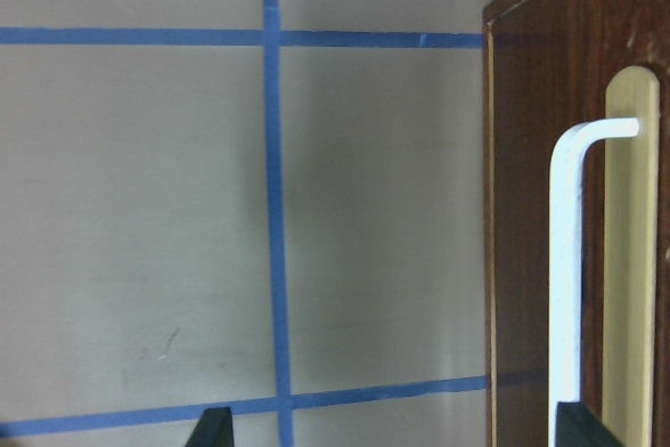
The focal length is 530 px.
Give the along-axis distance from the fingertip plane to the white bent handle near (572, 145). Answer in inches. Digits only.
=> 2.4
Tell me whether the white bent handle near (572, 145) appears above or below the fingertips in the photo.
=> above
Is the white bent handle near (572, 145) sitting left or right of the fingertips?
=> right
